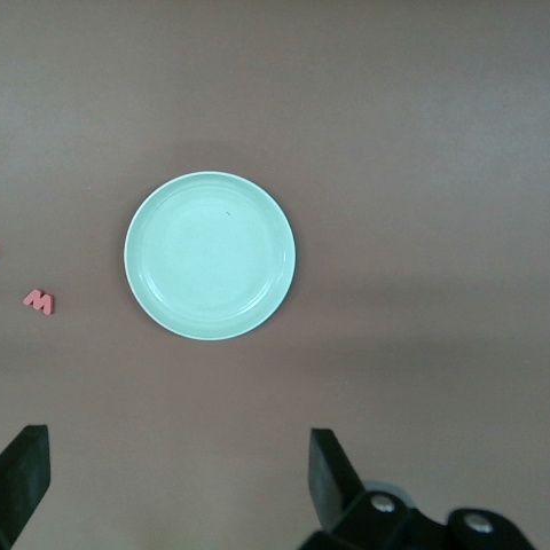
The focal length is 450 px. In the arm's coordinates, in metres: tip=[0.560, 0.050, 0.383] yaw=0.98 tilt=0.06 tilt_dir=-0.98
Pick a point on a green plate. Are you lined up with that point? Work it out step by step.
Green plate: pixel (210, 256)
Spot straight below the gripper: (207, 272)
Offset right in the picture ≈ 0.003 m
Offset up in the picture ≈ 0.020 m
Picture right, in the arm's axes = (cos(yaw), sin(yaw)) = (cos(0.98), sin(0.98)) = (0.557, 0.830)
Picture up, in the arm's axes = (-sin(yaw), cos(yaw)) = (-0.830, 0.557)
Move = offset right * picture right + offset up * picture up = 0.003 * (0.557, 0.830) + 0.020 * (-0.830, 0.557) = (-0.015, 0.014) m
New position = tip + move = (0.560, 0.050) + (-0.015, 0.014) = (0.545, 0.064) m
Distance to move = sqrt((-0.015)^2 + 0.014^2) = 0.021 m
Lined up (within 0.02 m)? 0.021 >= 0.02, so no
